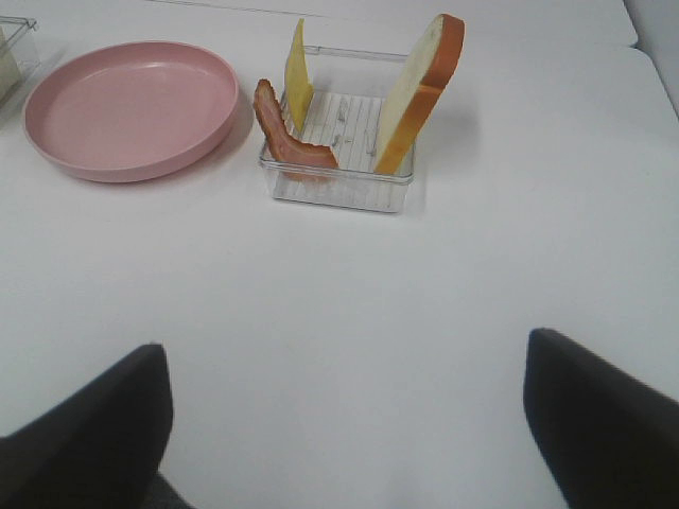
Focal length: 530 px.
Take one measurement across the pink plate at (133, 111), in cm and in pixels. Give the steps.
Physical size ≈ 19.8 cm
Opposite edges: (27, 133), (238, 91)
Size in pixels = sqrt((238 - 27)^2 + (133 - 91)^2) = 215 px
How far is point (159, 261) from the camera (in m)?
0.44
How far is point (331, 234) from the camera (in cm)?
45.7
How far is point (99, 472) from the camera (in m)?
0.09
